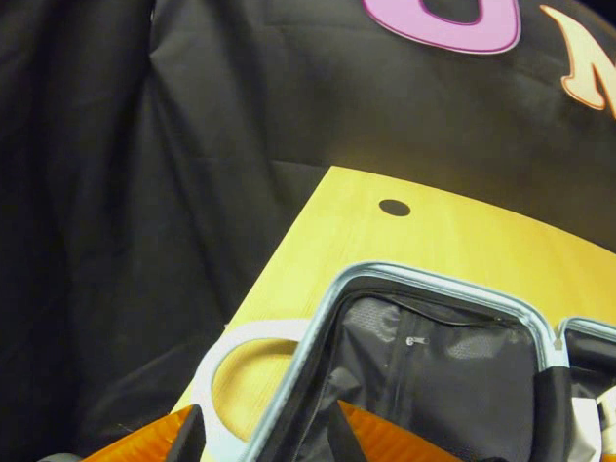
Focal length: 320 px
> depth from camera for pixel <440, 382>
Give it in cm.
22.3 cm
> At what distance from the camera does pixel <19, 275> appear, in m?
0.370 m
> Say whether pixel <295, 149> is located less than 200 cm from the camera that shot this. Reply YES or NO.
YES
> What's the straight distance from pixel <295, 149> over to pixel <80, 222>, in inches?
19.1 in
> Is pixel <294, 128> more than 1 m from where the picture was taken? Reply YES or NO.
NO
